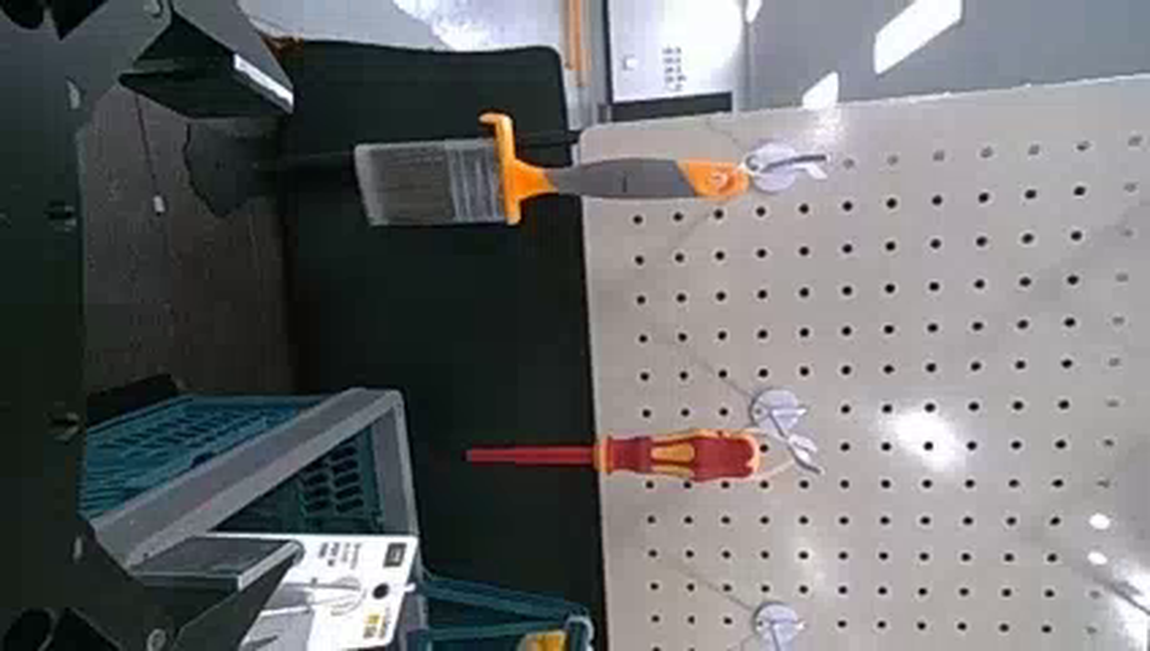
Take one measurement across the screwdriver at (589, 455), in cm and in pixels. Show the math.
Real span ≈ 18.7 cm
Edges: (467, 455), (760, 455)
Apparent span = 760 - 467 = 293 px
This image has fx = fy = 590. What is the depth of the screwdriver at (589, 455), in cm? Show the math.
Distance from the camera = focal length × real span / apparent span = 590 × 18.7 / 293 = 37.7 cm
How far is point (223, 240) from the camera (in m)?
0.435
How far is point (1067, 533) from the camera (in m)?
0.421
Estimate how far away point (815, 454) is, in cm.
43.5
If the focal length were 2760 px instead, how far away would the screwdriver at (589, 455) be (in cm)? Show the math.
Distance from the camera = focal length × real span / apparent span = 2760 × 18.7 / 293 = 176.2 cm
